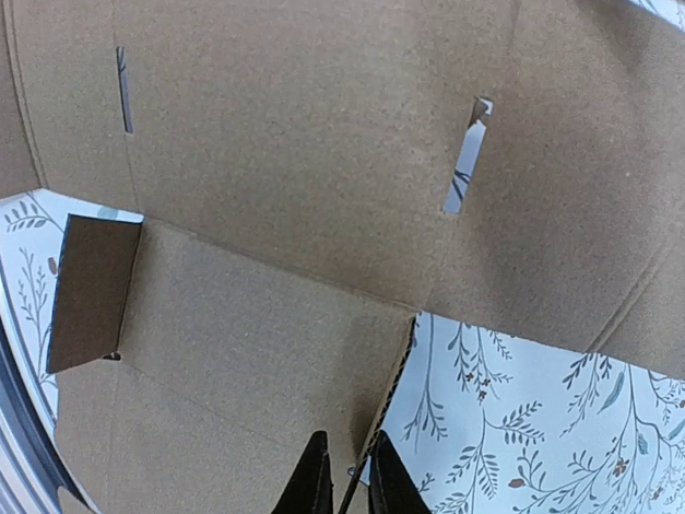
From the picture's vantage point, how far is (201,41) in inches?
3.48

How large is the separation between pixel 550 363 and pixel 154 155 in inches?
7.68

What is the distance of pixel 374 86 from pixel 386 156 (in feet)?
0.062

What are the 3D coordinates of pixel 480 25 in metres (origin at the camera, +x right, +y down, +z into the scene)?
(0.033, -0.055, 0.073)

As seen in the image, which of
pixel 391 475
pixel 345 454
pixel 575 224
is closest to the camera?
pixel 391 475

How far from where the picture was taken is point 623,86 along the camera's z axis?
6.8cm

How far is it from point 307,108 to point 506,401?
0.519ft

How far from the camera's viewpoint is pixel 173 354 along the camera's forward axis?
0.412 ft

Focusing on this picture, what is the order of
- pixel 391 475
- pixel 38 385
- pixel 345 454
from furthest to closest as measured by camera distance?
1. pixel 38 385
2. pixel 345 454
3. pixel 391 475

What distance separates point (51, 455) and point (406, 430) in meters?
0.211

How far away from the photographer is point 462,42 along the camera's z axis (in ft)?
0.251

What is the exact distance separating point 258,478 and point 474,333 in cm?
11.0

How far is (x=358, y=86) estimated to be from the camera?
8.9 cm

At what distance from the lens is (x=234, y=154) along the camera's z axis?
0.345 feet

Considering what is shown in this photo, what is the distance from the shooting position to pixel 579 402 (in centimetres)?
16.7

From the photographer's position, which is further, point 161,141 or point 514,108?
point 161,141

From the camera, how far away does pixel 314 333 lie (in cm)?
12.2

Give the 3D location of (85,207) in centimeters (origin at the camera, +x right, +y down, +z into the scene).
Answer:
(-10.8, -2.1, 13.0)

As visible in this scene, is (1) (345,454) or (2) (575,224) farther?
(1) (345,454)

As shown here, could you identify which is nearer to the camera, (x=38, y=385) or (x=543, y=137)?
(x=543, y=137)

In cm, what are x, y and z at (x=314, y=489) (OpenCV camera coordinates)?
(-0.6, 4.7, 6.5)

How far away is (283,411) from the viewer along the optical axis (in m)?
0.123

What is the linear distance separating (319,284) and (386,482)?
0.224ft
